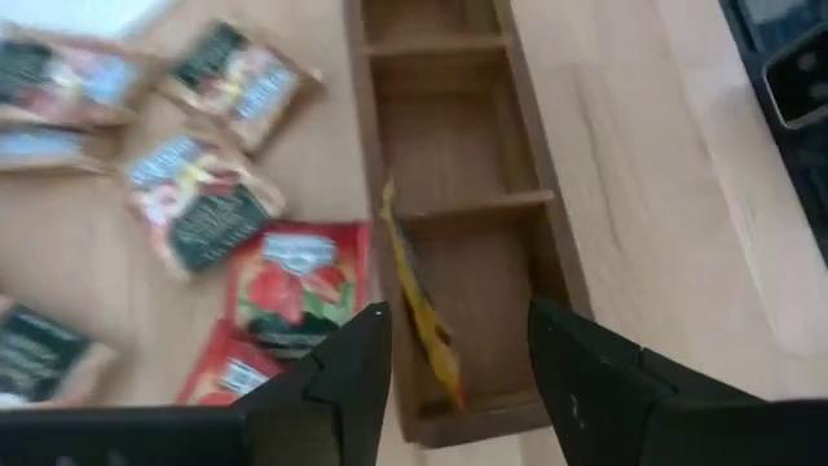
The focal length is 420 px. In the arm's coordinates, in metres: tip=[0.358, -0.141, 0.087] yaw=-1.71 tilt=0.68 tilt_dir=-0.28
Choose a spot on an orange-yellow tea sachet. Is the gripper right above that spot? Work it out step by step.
Orange-yellow tea sachet: pixel (423, 315)
Where the gripper would land: (434, 329)
Error right in the image ≈ -0.003 m
Error up in the image ≈ 0.006 m
Image right, in the arm's axes = (cos(yaw), sin(yaw)) = (cos(-1.71), sin(-1.71)) = (-0.139, -0.990)
Image up, in the arm's axes = (-sin(yaw), cos(yaw)) = (0.990, -0.139)
Move = error right × image right + error up × image up = -0.003 × (-0.139, -0.990) + 0.006 × (0.990, -0.139) = (0.006, 0.002) m
Target = tip + move = (0.358, -0.141) + (0.006, 0.002) = (0.364, -0.139) m
Length of the move = √(0.006² + 0.002²) = 0.006 m
Lined up (within 0.02 m)? 0.006 < 0.02, so yes
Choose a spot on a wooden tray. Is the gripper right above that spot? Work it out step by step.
Wooden tray: pixel (519, 206)
Where the gripper would land: (434, 329)
Error right in the image ≈ 0.037 m
Error up in the image ≈ 0.052 m
Image right, in the arm's axes = (cos(yaw), sin(yaw)) = (cos(-1.71), sin(-1.71)) = (-0.139, -0.990)
Image up, in the arm's axes = (-sin(yaw), cos(yaw)) = (0.990, -0.139)
Move = error right × image right + error up × image up = 0.037 × (-0.139, -0.990) + 0.052 × (0.990, -0.139) = (0.046, -0.044) m
Target = tip + move = (0.358, -0.141) + (0.046, -0.044) = (0.404, -0.185) m
Length of the move = √(0.046² + (-0.044)²) = 0.064 m
Lined up (within 0.02 m)? 0.064 ≥ 0.02, so no
